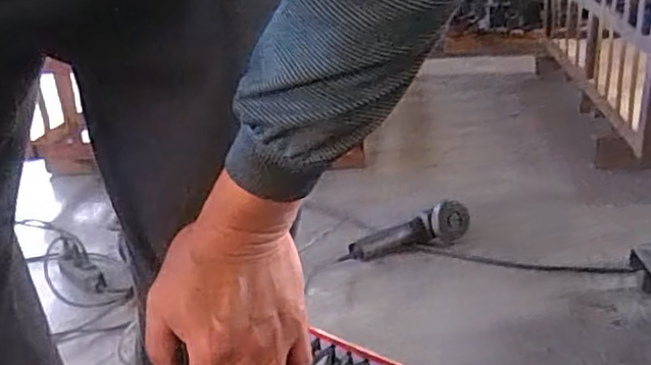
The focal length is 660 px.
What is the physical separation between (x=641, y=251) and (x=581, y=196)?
0.60m

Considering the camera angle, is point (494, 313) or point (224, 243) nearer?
point (224, 243)

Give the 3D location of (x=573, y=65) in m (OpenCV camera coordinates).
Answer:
(0.845, -0.397, 2.250)

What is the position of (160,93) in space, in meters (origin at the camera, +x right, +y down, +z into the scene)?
(-0.117, -0.063, 0.470)

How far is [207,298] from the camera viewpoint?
42.6 cm

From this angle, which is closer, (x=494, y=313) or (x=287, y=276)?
(x=287, y=276)

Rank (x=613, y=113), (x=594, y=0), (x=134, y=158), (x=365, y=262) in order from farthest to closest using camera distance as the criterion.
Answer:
(x=594, y=0)
(x=613, y=113)
(x=365, y=262)
(x=134, y=158)

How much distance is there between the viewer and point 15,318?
543 mm

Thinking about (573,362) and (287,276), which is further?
(573,362)

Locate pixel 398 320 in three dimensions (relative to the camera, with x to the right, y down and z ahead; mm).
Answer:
(141, 268, 1283)

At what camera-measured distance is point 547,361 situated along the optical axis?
1.15m

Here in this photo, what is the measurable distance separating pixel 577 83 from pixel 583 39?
0.15 m

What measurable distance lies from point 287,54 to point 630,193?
149.3 centimetres

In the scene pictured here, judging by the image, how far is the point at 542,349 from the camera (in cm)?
118.0

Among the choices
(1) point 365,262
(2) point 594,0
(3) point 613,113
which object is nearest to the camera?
(1) point 365,262

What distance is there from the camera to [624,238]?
5.054 feet

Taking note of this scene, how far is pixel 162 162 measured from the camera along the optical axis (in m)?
0.48

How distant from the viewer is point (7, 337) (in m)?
0.53

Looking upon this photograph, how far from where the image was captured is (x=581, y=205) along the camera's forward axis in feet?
5.70

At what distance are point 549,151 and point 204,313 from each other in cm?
174.9

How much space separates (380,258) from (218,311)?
1.03 metres

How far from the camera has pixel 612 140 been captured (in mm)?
1783

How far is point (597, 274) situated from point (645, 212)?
33.5 centimetres
